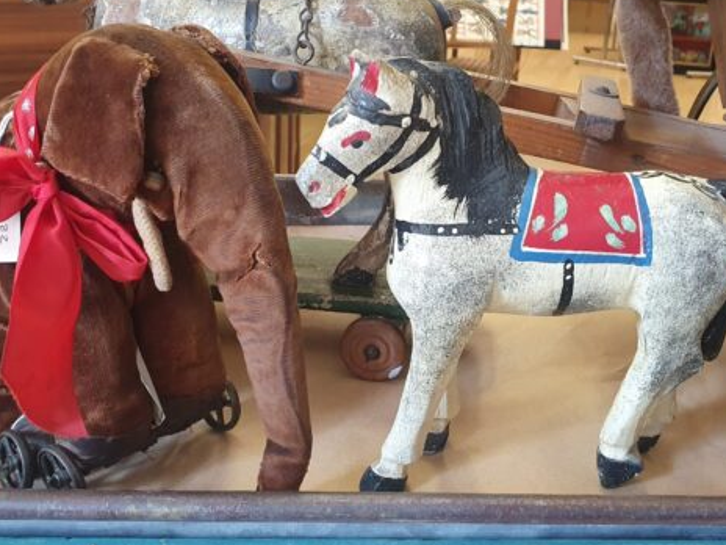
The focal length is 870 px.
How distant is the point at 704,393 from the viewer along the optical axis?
1.17 m

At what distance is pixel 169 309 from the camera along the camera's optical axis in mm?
865

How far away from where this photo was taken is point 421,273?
795mm

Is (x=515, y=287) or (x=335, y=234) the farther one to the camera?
(x=335, y=234)

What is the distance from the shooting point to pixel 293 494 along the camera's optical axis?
24.7 inches

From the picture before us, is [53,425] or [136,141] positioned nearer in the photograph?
[136,141]

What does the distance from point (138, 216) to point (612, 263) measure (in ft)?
1.41

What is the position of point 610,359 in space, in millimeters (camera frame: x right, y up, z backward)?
(350, -123, -1241)

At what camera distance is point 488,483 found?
3.10 ft

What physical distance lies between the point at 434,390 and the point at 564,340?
1.62 feet

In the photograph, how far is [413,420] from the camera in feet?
2.80

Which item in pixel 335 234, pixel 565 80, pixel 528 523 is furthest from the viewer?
pixel 565 80

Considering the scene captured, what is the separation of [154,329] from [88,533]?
28 centimetres

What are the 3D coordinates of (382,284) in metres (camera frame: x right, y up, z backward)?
(0.03, -0.02, -1.14)

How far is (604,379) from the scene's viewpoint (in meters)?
1.19

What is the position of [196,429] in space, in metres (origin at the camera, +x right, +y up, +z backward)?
(-0.19, -0.18, -1.00)

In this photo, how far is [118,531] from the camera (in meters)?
0.61

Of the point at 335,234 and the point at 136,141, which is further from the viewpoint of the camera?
the point at 335,234

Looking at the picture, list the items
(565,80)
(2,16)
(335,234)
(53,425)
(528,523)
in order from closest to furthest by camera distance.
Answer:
(528,523) < (53,425) < (2,16) < (335,234) < (565,80)

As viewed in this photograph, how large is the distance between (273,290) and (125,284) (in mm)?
193

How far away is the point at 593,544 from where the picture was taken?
63 cm

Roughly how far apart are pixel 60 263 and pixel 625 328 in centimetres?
90

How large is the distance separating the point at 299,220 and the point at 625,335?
1.94ft
